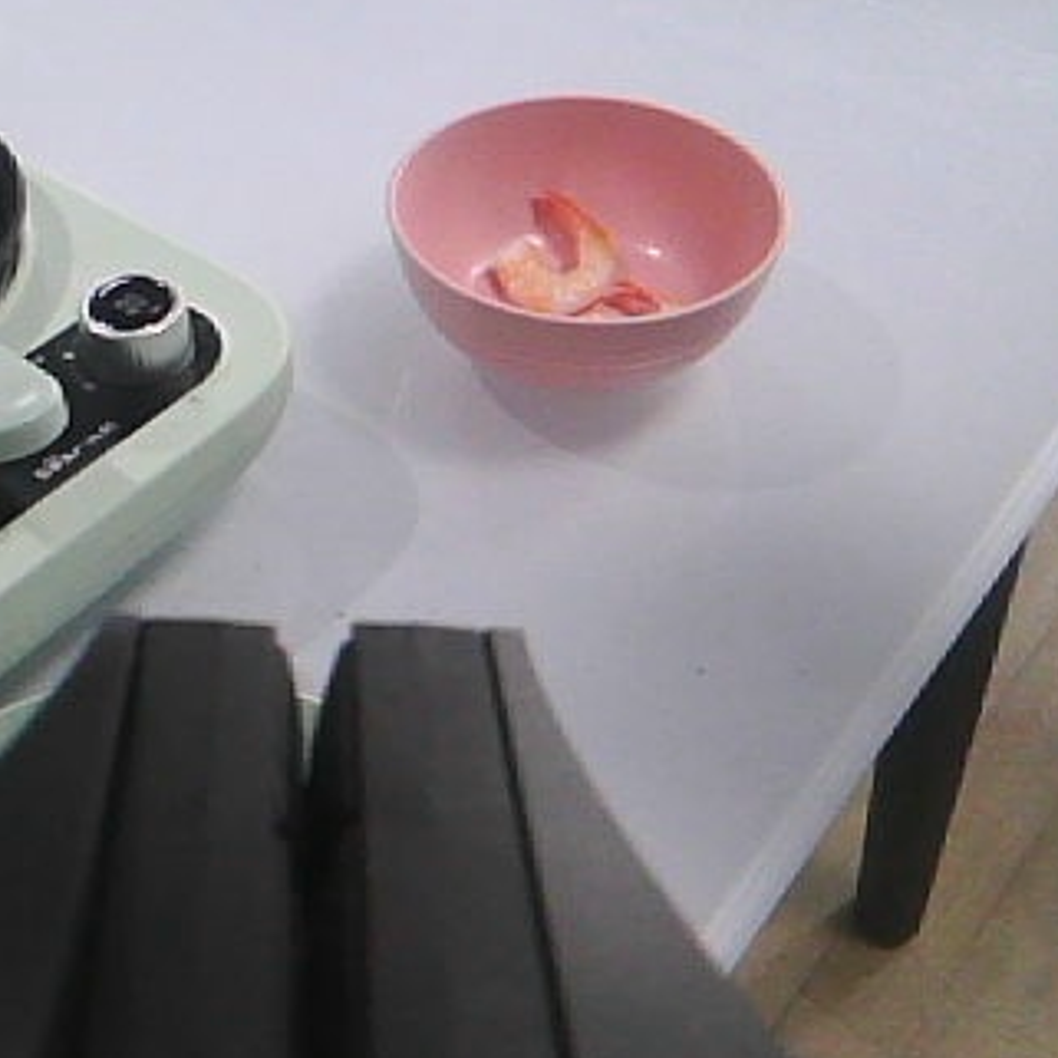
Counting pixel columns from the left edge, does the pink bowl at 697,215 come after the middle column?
yes
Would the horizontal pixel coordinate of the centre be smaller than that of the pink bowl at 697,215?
yes
